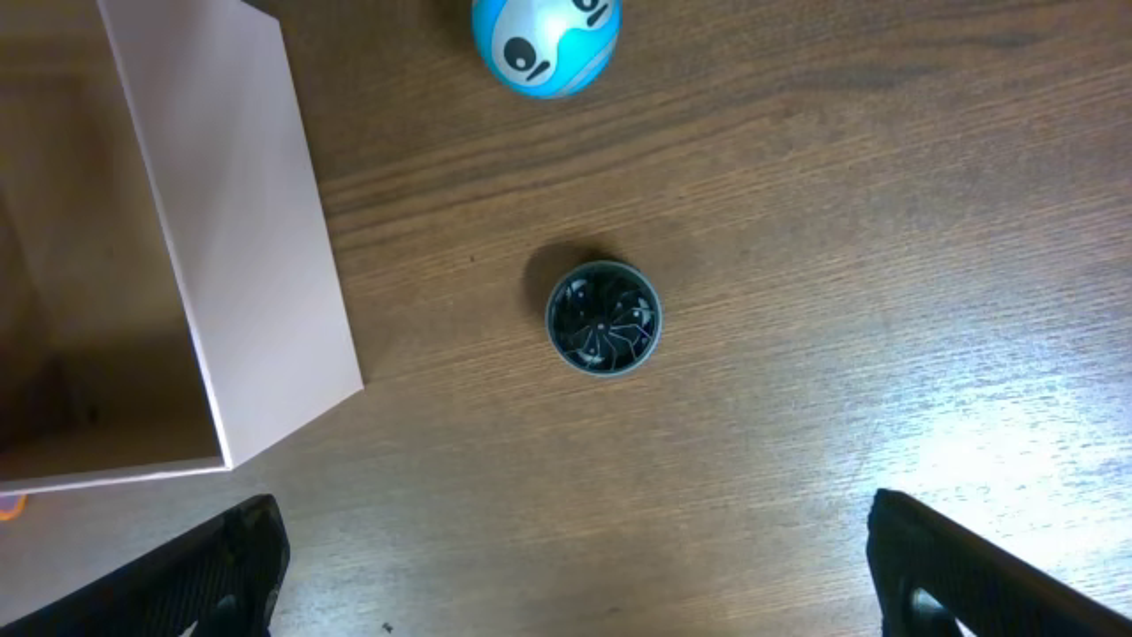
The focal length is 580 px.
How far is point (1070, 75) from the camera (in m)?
0.238
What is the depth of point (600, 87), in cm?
26.4
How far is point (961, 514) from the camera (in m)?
0.278
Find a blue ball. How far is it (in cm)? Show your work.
Position in the image: (543, 38)
Edge pixels: (478, 49), (612, 49)
Apparent span = 612 - 478 = 134 px
True span ~ 5.2 cm
Depth = focal length * true span / apparent span = 580 * 5.2 / 134 = 22.5 cm
